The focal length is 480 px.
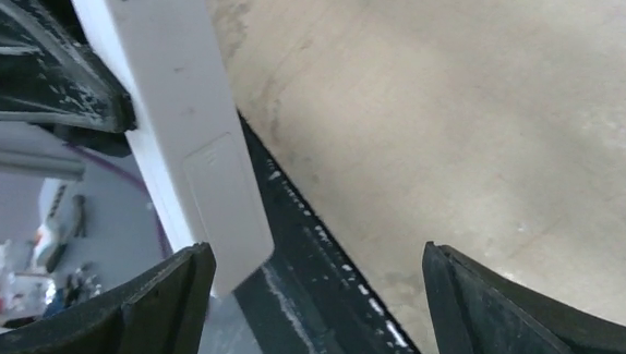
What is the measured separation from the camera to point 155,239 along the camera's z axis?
542 millimetres

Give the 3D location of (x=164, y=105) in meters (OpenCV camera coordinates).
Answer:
(-0.047, -0.023, 0.150)

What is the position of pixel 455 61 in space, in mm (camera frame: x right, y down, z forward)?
(87, -71, 284)

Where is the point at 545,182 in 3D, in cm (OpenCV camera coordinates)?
(11.8, 0.3, 23.7)

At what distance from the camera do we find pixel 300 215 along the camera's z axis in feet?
1.21

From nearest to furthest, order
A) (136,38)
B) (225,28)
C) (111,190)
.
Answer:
1. (136,38)
2. (225,28)
3. (111,190)

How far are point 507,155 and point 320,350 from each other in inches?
7.23

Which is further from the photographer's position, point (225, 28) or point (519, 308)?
point (225, 28)

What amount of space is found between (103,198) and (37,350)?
0.68 meters

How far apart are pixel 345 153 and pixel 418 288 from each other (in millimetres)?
110

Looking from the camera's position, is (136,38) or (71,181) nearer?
(136,38)

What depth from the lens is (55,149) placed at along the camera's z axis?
0.72m

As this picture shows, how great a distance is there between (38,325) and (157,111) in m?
0.08

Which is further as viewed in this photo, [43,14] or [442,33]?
[442,33]

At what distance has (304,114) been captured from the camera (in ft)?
1.26

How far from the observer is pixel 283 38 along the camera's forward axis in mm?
420

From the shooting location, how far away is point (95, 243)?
0.68 meters

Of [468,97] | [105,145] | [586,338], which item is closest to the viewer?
[586,338]

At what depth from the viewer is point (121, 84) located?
0.15m

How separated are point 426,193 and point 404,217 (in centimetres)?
2.3

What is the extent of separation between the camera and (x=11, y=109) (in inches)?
6.35

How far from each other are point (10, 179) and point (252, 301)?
2.097ft

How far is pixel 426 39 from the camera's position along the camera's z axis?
0.991ft
